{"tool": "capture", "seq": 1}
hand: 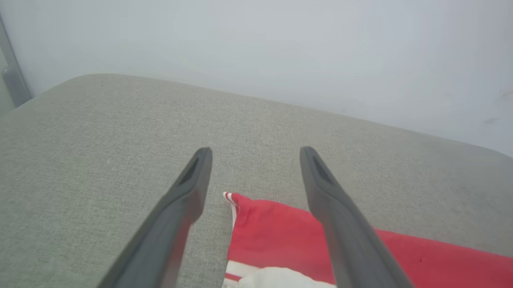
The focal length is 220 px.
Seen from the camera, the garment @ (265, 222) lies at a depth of 22 centimeters.
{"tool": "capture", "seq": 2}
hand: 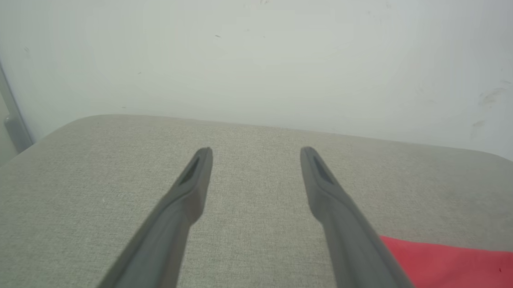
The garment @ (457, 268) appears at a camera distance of 24 centimeters.
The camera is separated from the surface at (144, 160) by 36 centimeters.
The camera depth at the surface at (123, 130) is 44 centimeters.
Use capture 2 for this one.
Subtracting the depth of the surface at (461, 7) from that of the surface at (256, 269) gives -28 centimeters.
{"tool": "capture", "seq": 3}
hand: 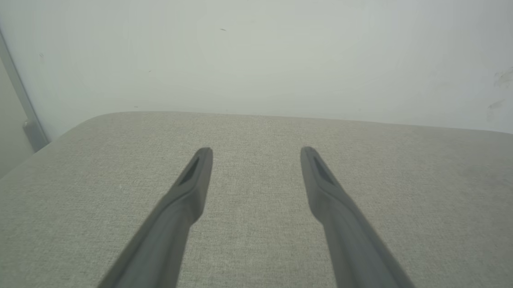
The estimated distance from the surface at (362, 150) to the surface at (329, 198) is 34 centimeters.
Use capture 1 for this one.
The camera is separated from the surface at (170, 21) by 56 centimeters.
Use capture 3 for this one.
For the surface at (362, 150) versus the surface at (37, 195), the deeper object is the surface at (362, 150).
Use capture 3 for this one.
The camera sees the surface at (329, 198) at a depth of 7 centimeters.
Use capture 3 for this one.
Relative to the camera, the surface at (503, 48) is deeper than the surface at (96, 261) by 35 centimeters.
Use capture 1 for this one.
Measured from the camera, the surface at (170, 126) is 34 centimeters away.
